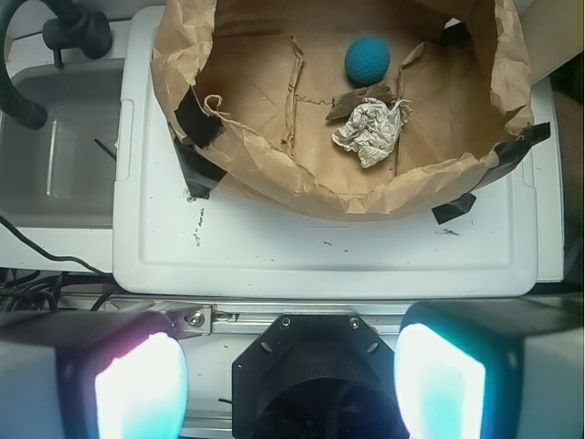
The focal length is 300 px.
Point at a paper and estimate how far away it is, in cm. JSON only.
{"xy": [371, 130], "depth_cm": 26.3}
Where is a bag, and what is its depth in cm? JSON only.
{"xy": [302, 188], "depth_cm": 15.8}
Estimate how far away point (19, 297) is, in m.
0.295
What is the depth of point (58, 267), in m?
0.298
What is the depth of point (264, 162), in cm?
16.2
